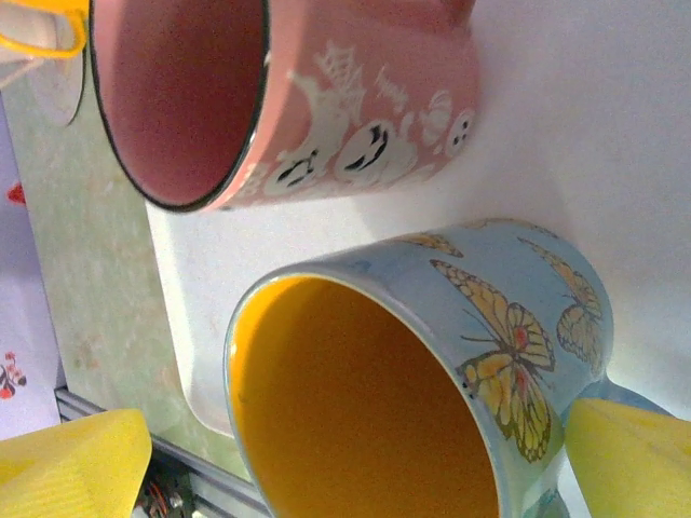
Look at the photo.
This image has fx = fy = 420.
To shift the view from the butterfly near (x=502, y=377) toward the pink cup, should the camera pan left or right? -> Left
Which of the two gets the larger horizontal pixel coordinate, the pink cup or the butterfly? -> The butterfly
